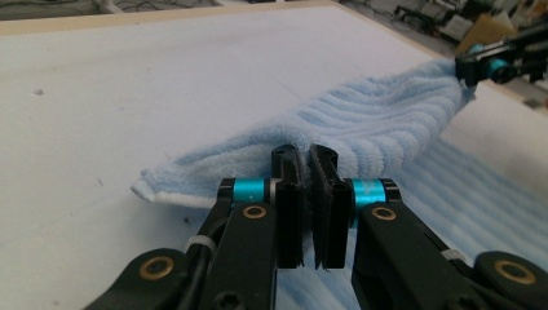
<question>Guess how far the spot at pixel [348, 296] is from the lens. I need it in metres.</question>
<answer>0.151</answer>
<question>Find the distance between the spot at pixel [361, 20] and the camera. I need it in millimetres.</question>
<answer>530</answer>
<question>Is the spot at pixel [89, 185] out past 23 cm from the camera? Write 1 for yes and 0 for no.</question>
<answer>0</answer>
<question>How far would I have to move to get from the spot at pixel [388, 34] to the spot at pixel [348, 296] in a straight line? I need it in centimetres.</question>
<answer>48.9</answer>
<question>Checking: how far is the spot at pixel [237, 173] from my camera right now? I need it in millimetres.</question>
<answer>120</answer>
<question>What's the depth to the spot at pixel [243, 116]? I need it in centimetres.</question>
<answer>24.1</answer>
